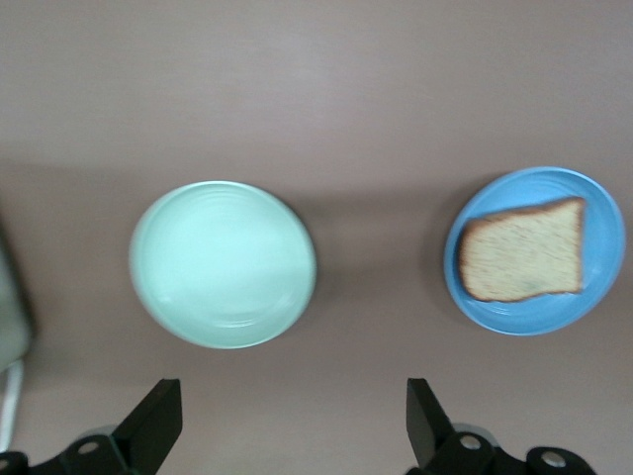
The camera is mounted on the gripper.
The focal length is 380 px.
Operator: Suppose you drive the end effector forward by 20 cm. Would you still come up short of the bread slice? Reply YES or NO.
Robot: YES
Operator: Compute the left/right, up/down and forward/back components of the move to the blue plate near (530, 187), in the hand frame.
Robot: 24.0 cm to the right; 9.9 cm up; 26.2 cm forward
Operator: Compute the x-y correction (gripper frame, no approach) needed to point the gripper at the bread slice.
Robot: 23.2 cm to the right; 2.8 cm up
